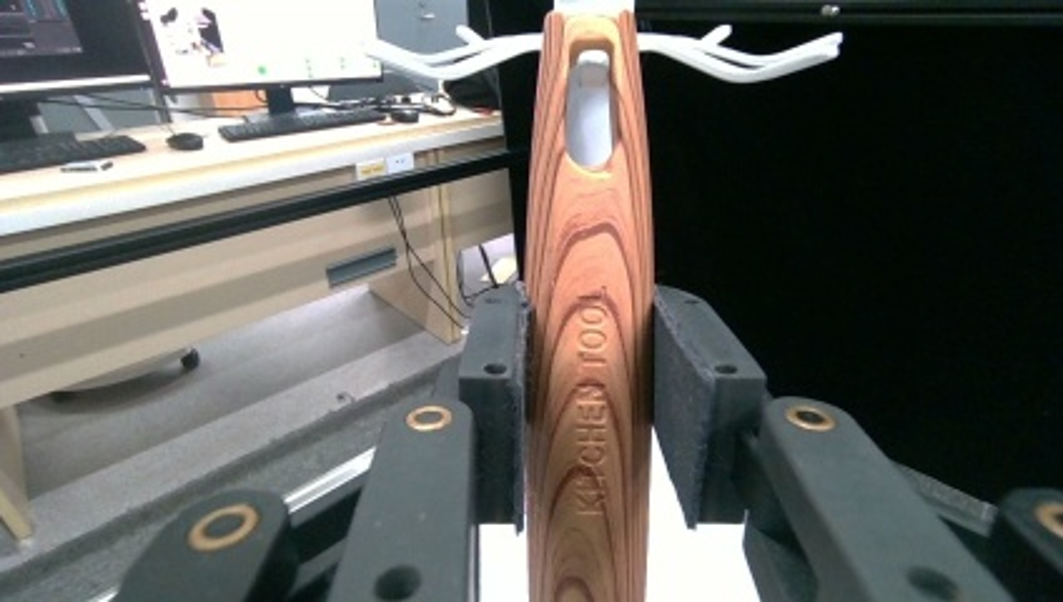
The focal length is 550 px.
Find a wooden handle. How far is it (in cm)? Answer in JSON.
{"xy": [590, 312], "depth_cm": 9.6}
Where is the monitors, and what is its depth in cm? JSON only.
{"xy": [256, 38], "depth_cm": 141.1}
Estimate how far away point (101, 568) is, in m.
1.122
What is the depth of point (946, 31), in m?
0.791
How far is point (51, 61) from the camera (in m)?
1.209
